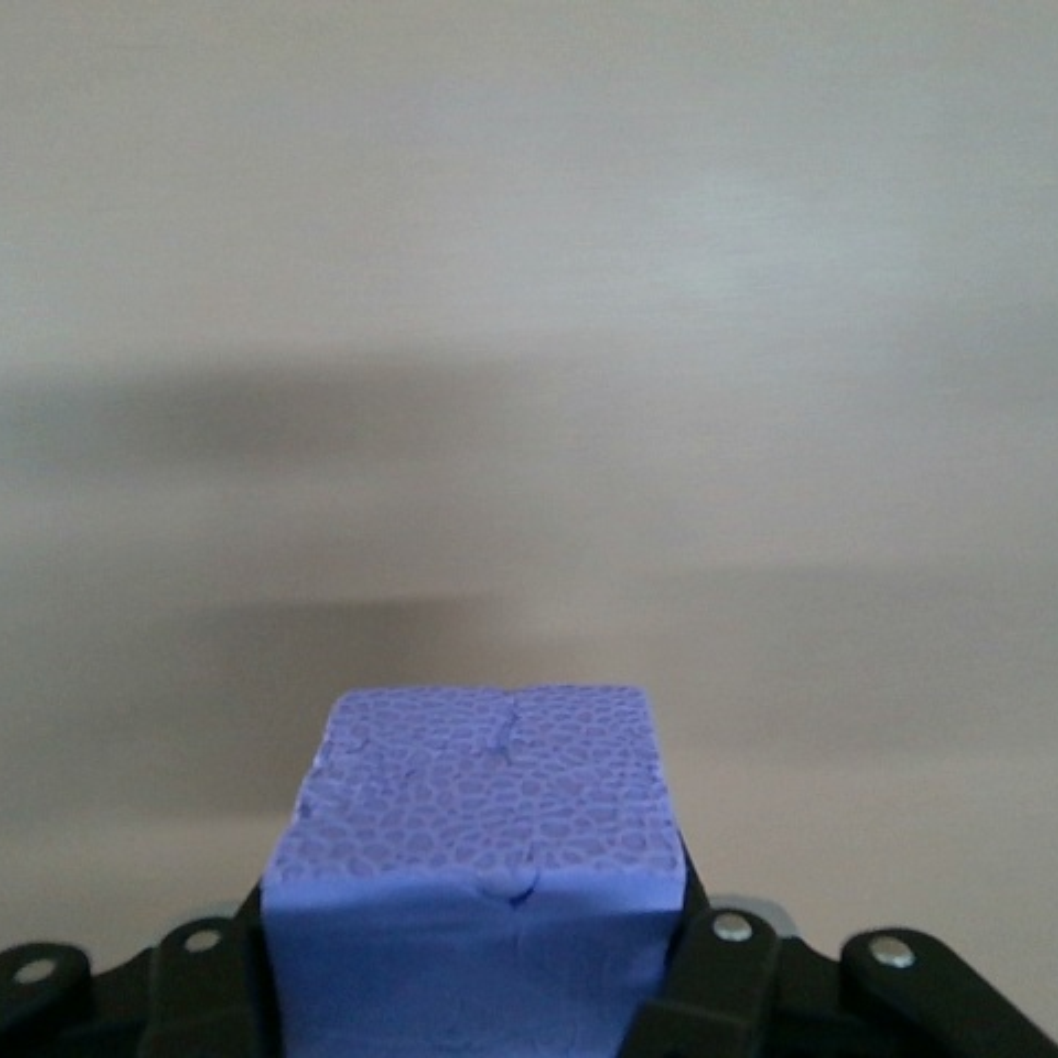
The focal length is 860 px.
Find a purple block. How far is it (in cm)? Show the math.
Position in the image: (474, 882)
Edges: (265, 871), (684, 871)
Span in the image = 684 - 265 = 419 px
Actual span: about 5.5 cm
Distance = focal length * actual span / span in the image = 860 * 5.5 / 419 = 11.3 cm
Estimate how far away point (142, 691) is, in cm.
26.8
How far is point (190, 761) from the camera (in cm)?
27.4
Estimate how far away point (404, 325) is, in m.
0.25
